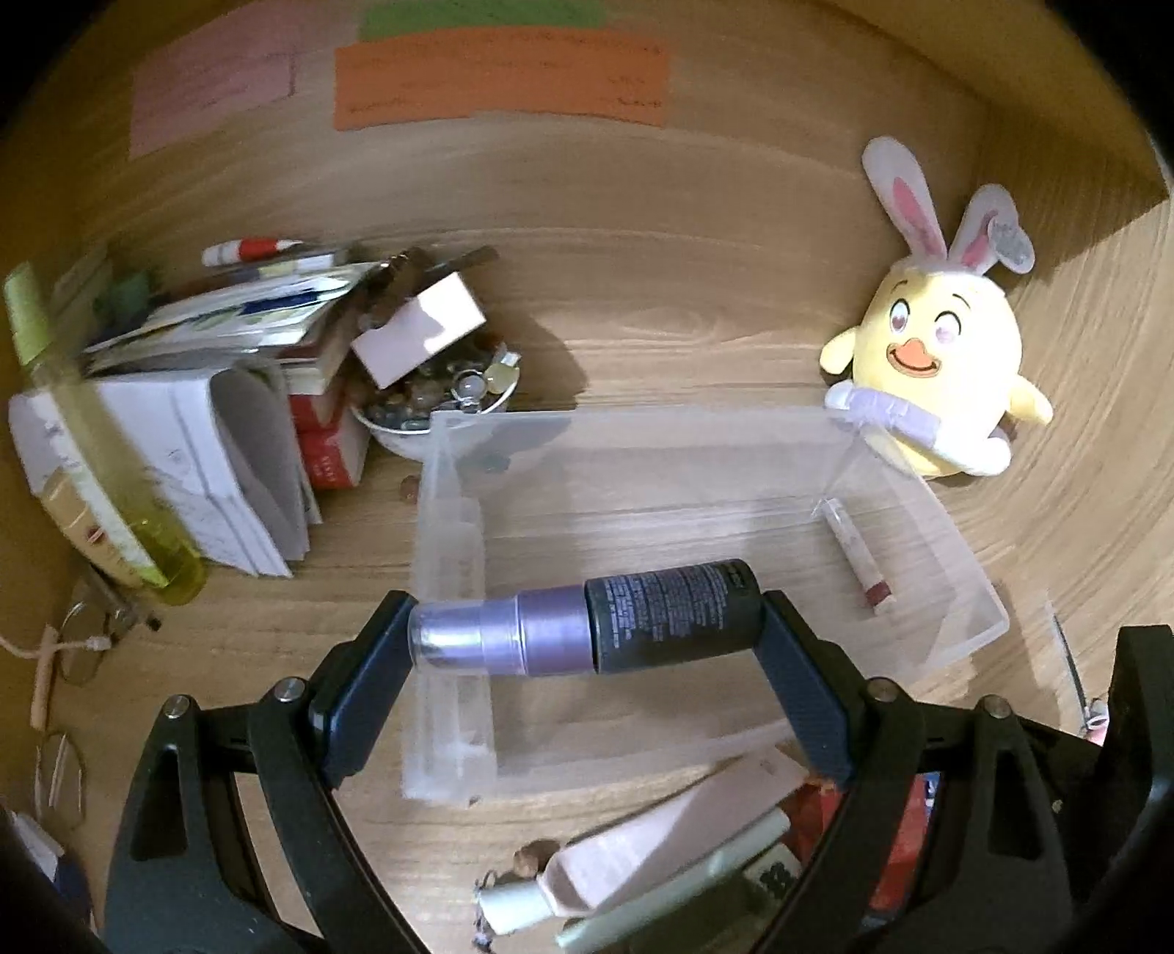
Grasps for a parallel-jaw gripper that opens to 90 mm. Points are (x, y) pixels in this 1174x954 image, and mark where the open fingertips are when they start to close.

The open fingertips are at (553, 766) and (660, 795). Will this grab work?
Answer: No

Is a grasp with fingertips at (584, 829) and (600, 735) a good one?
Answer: Yes

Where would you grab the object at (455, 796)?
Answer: [[572, 834], [596, 732]]

